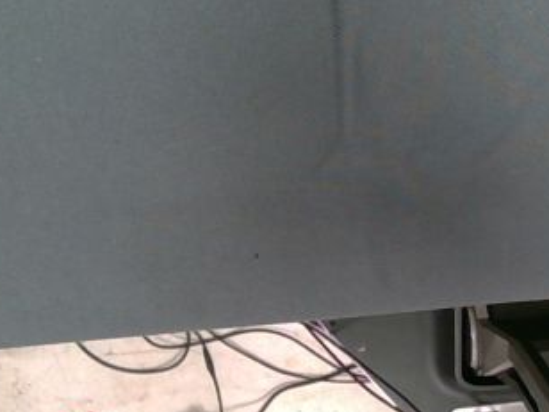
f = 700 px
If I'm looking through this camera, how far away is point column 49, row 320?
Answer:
26.6 cm or so.
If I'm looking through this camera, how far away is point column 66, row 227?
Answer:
25.0 cm or so.
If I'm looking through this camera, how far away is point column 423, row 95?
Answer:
22.5 cm or so.
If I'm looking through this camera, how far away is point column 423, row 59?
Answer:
22.0 cm or so.
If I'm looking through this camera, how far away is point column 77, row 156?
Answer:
23.9 cm or so.
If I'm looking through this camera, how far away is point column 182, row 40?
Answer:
22.1 cm or so.
